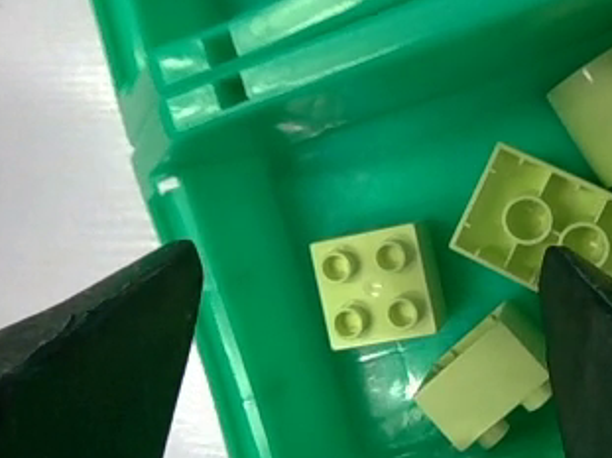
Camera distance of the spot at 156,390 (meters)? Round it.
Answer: 0.13 m
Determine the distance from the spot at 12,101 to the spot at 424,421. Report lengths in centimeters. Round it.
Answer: 18 cm
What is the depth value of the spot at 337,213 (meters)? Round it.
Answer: 0.24 m
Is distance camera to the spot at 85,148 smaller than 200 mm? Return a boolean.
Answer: False
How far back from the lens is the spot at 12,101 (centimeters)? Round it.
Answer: 28 cm
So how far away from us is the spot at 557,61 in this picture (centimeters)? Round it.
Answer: 20 cm
